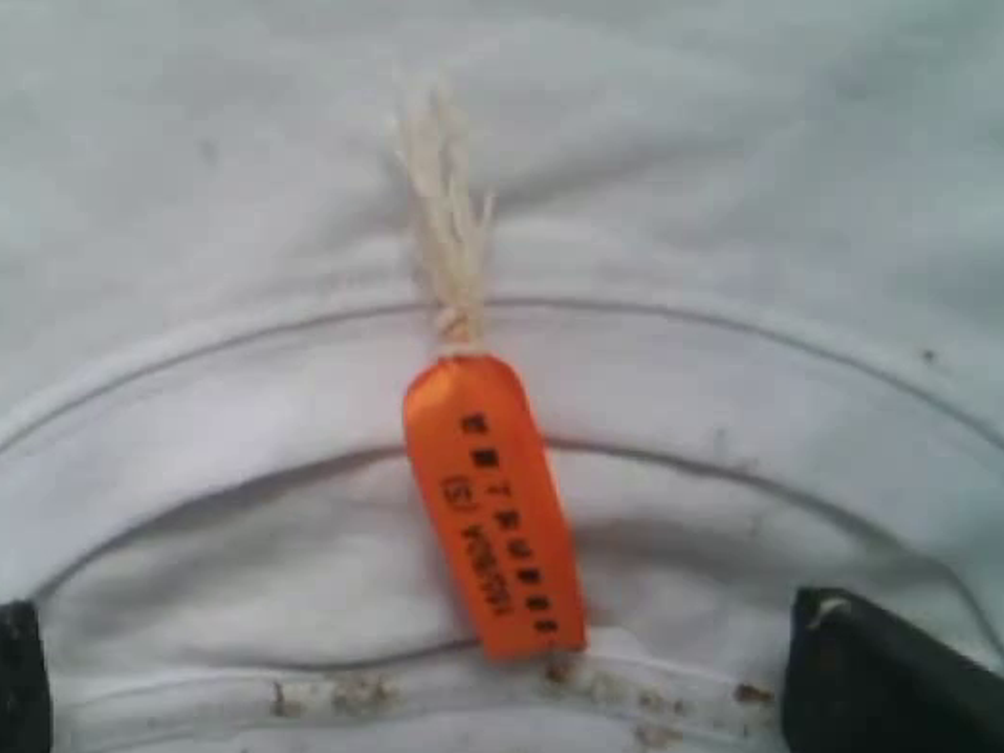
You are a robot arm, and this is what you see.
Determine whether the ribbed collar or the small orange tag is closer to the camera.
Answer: Between the ribbed collar and the small orange tag, the one that comes first in depth is the small orange tag.
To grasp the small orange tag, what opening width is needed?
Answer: The physical width of the small orange tag comes out to 0.015m.
